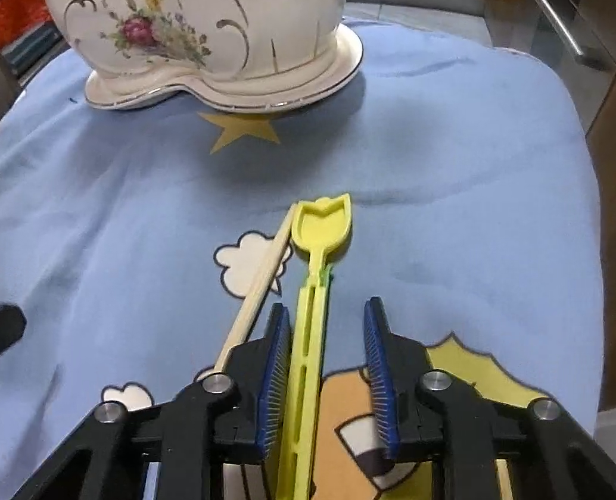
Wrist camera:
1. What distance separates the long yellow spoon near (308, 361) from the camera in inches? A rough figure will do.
5 inches
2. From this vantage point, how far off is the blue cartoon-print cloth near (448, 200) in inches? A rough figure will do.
6 inches
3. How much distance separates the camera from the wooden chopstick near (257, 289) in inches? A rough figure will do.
5 inches
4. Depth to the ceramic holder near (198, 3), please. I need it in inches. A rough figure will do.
5 inches
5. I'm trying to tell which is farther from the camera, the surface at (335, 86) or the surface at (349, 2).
the surface at (349, 2)
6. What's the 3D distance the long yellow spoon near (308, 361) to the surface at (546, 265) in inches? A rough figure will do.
4 inches
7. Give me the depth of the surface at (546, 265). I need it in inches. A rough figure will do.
5 inches
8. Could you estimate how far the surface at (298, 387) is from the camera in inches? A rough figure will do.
5 inches
